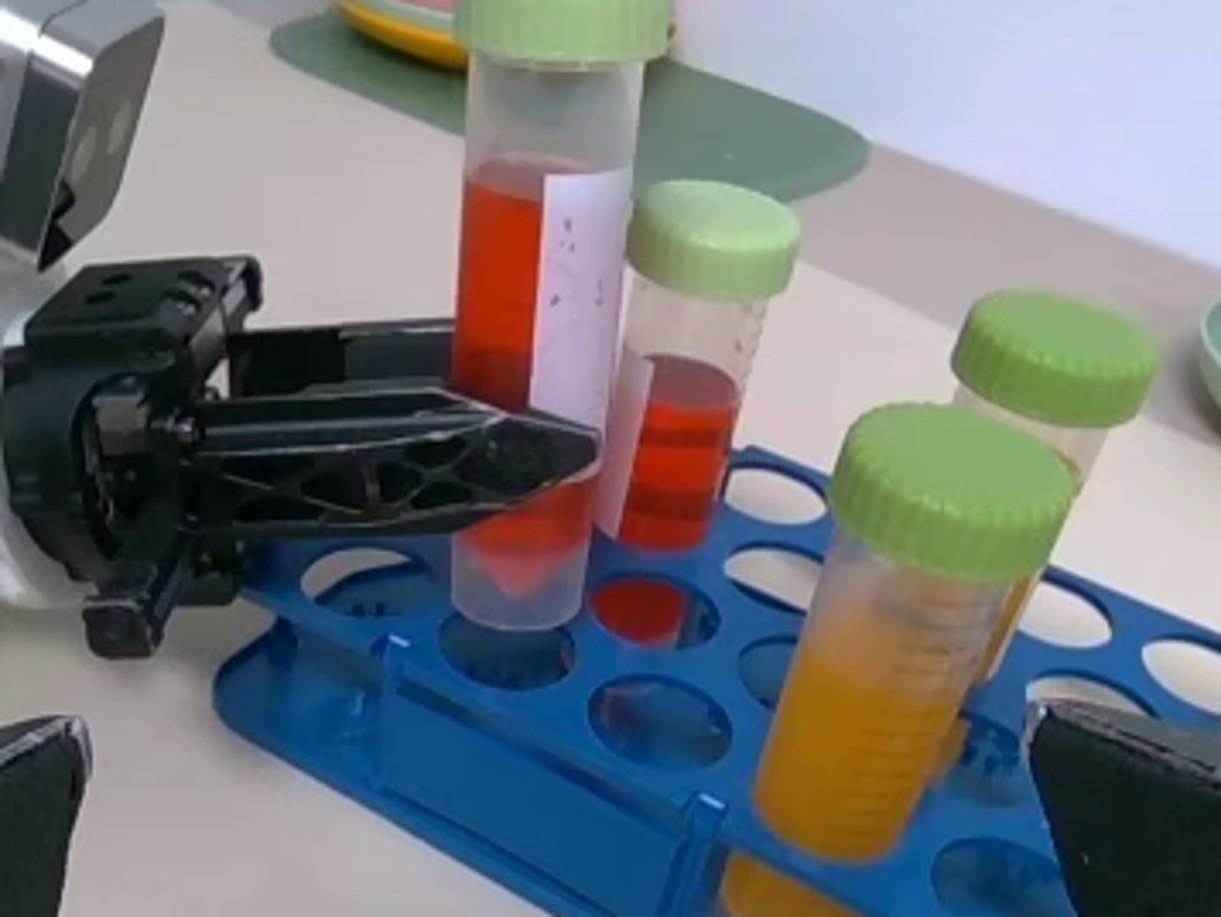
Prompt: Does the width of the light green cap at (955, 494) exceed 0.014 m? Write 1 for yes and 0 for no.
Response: 1

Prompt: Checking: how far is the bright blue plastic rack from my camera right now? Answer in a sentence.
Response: The bright blue plastic rack appears at a camera distance of 0.259 m.

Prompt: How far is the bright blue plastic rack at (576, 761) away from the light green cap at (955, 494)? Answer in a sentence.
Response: The distance of the bright blue plastic rack at (576, 761) from the light green cap at (955, 494) is about 0.092 m.

